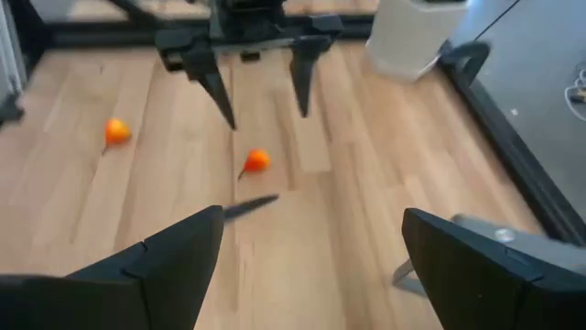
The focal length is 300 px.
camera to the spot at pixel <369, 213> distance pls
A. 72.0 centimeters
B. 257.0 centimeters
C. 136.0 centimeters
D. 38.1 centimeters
D.
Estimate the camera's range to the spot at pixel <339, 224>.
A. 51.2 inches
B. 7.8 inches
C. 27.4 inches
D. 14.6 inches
D.
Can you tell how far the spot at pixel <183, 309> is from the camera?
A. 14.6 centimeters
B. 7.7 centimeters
B.
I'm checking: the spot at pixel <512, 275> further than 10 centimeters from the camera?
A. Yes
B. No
B.
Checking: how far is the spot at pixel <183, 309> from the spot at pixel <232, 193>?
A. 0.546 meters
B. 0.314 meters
B.
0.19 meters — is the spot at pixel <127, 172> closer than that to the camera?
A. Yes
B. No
B.
